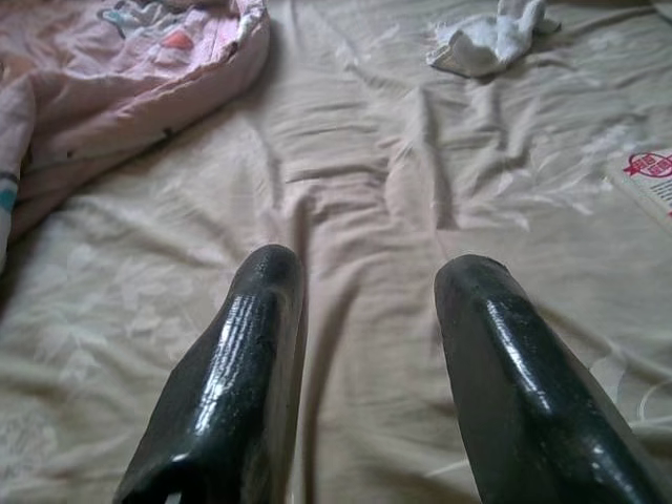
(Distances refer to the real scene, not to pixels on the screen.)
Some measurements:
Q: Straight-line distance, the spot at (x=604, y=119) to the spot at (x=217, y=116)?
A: 46.5 cm
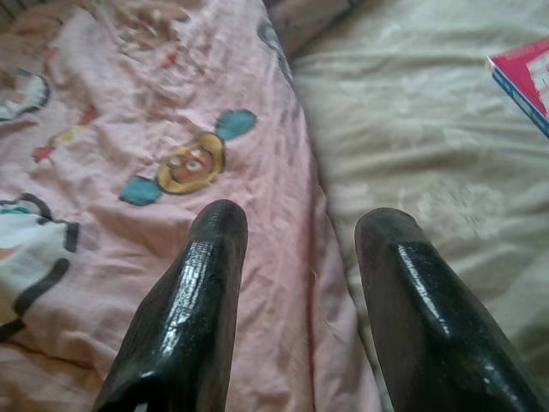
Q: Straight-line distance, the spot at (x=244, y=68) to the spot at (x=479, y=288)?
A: 28.7 cm
